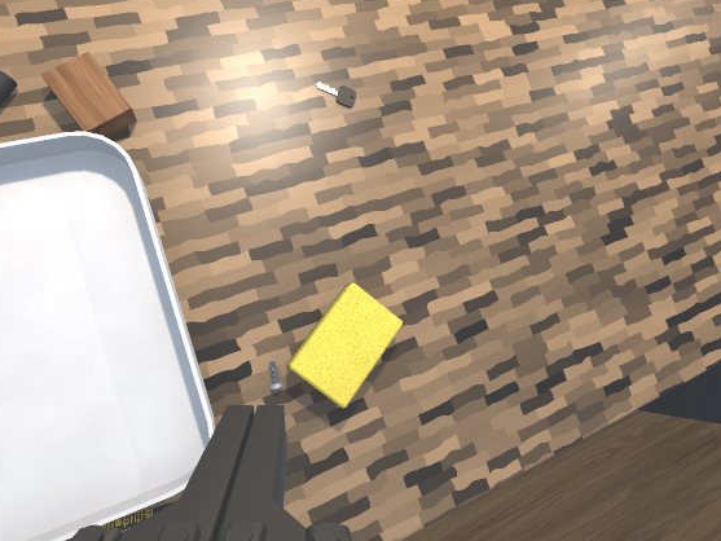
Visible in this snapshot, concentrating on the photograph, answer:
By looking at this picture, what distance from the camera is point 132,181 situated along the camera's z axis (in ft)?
1.359

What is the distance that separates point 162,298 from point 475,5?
0.497 meters

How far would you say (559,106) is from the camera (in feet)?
1.871

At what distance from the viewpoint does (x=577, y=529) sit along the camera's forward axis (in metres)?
1.410

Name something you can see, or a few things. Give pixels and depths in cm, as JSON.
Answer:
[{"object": "block", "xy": [89, 96], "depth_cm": 39.4}, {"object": "key", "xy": [341, 95], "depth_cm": 48.6}, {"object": "tray", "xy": [56, 351], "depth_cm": 37.7}, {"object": "sponge", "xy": [344, 344], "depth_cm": 41.9}, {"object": "bolt", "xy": [275, 375], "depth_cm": 42.0}]

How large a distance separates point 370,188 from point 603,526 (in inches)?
59.45

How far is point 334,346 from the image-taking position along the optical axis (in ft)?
1.364

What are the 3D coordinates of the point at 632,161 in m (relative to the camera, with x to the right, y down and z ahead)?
(0.350, -0.141, 0.589)

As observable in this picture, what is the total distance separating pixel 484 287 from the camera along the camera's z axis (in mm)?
502

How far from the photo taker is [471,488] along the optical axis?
0.463m

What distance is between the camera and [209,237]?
429 millimetres

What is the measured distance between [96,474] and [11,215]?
231 millimetres

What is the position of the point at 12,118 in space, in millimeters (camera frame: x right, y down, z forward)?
(-309, -135, 397)

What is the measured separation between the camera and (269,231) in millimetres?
446

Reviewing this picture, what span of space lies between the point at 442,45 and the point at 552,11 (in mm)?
177
